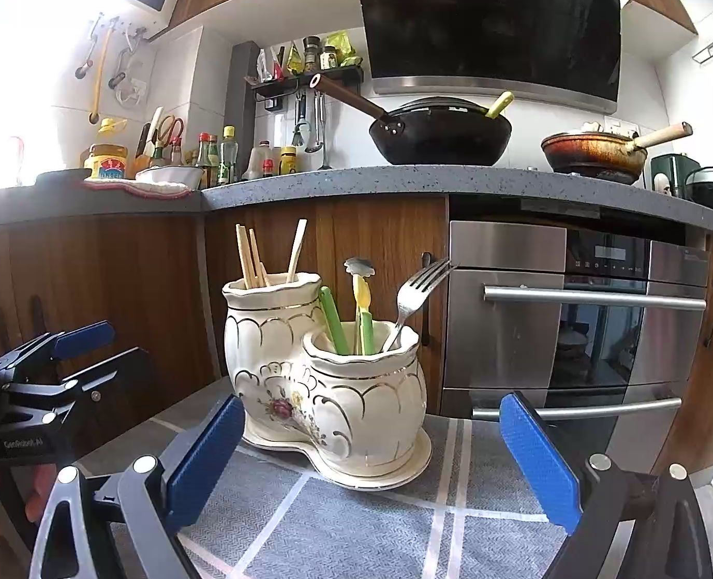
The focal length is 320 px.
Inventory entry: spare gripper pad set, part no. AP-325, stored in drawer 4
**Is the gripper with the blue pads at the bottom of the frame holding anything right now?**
No, its jaws are open and there's nothing between the pads being held.

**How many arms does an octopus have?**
An octopus has eight arms.

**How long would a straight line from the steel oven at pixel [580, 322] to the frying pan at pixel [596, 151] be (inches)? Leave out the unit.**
17.4

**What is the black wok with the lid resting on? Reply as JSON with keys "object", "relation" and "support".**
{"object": "black wok", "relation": "on", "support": "grey countertop"}

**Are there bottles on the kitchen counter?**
Yes, there are several bottles on the counter toward the left.

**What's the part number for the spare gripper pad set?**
AP-325

